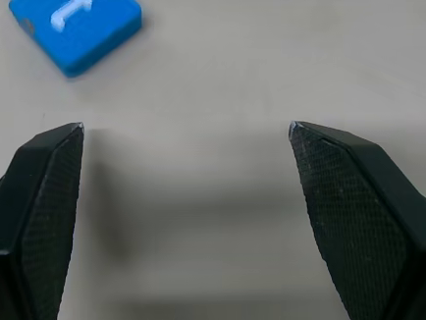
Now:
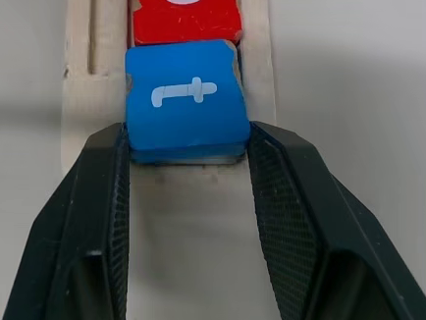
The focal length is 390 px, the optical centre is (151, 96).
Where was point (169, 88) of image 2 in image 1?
moved
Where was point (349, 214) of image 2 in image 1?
on the gripper
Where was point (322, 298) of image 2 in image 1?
on the gripper
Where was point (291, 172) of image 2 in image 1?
on the gripper
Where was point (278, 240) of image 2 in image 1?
on the gripper
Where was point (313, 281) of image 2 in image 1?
on the gripper
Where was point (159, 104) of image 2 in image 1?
moved
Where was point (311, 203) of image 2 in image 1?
on the gripper
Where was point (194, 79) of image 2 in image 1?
moved
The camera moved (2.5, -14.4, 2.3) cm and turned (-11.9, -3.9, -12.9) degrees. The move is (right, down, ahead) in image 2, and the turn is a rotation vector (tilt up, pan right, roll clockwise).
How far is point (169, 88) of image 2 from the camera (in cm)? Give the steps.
Match in image 1: it moved, so can't triangulate
Estimated depth ≈ 9.4 cm
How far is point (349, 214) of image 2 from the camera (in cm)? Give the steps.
Match in image 1: it moves with the camera, so can't triangulate
Estimated depth ≈ 6.3 cm
